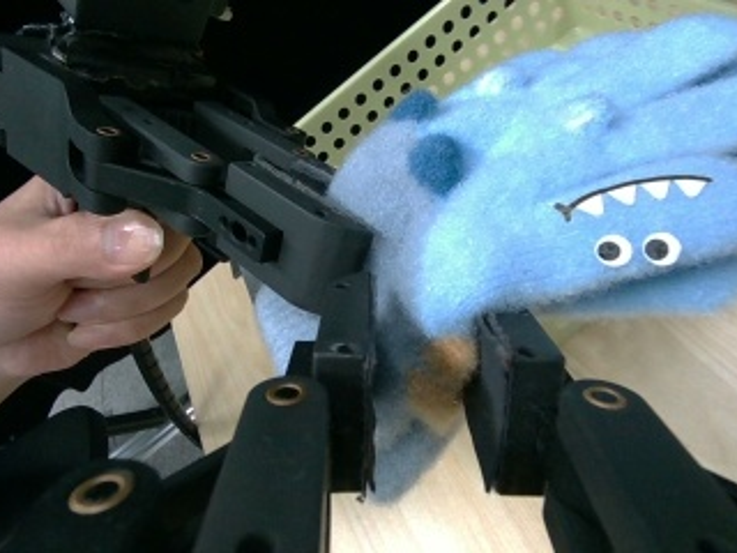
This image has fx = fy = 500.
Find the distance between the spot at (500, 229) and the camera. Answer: 79 millimetres
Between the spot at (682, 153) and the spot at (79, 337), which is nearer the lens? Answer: the spot at (682, 153)
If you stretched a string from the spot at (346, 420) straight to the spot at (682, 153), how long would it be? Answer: 64 millimetres
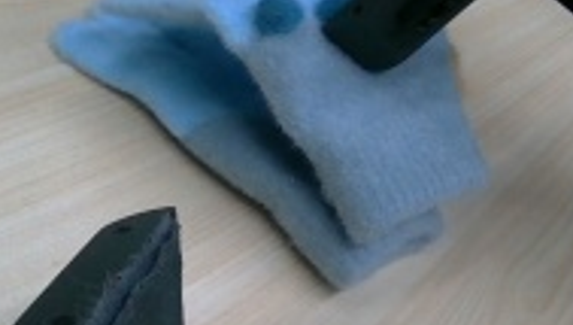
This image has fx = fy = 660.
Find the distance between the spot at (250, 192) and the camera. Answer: 193 millimetres
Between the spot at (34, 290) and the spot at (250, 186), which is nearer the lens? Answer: the spot at (34, 290)
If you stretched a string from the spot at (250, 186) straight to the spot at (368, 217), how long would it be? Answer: 36 millimetres
